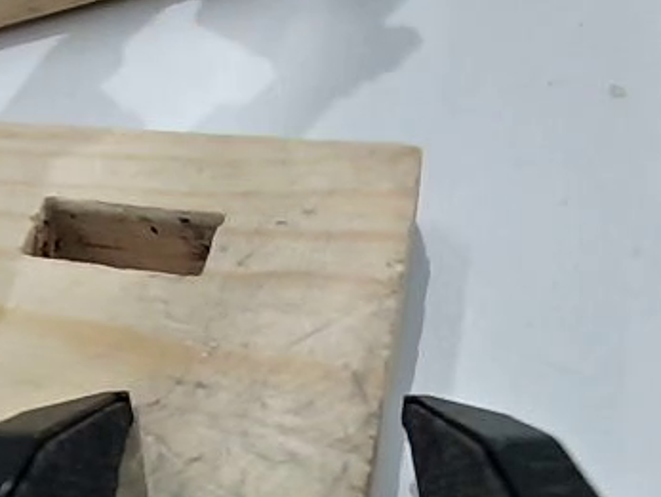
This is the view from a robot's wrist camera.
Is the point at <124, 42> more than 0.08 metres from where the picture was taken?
Yes
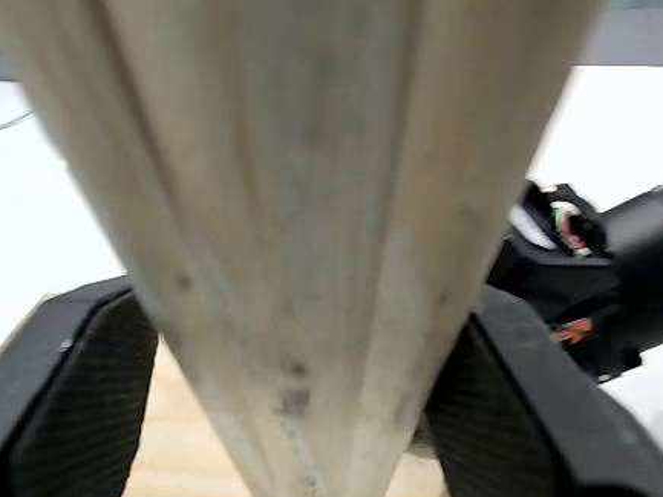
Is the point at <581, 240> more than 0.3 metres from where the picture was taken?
No
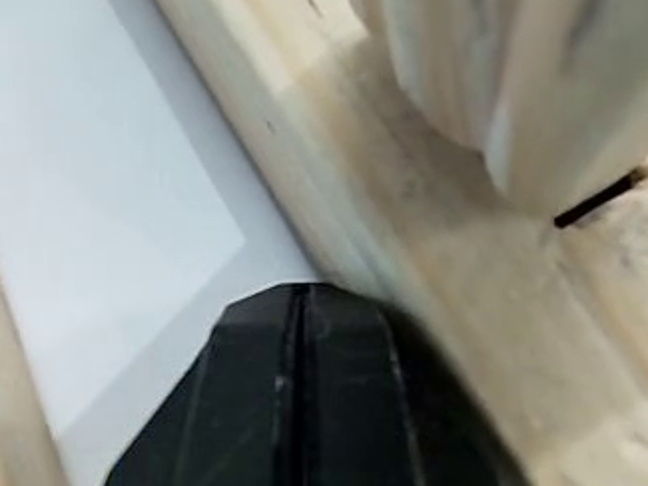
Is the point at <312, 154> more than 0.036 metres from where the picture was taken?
Yes
